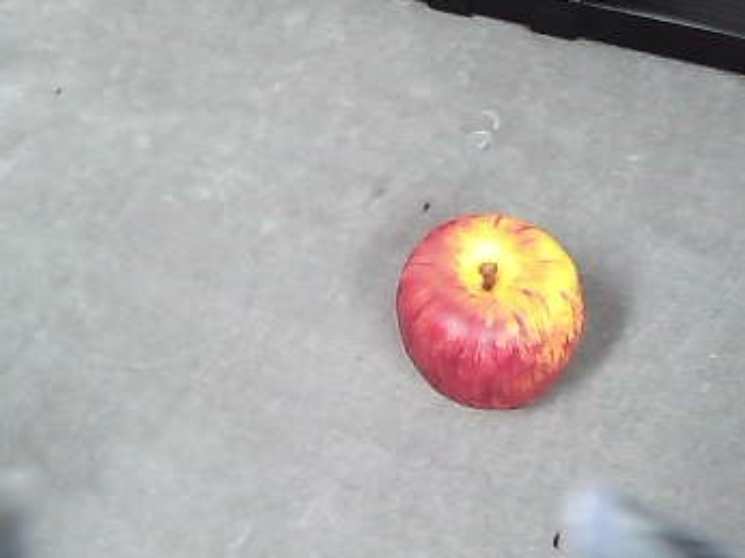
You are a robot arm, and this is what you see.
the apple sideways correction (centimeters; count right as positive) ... 6.8
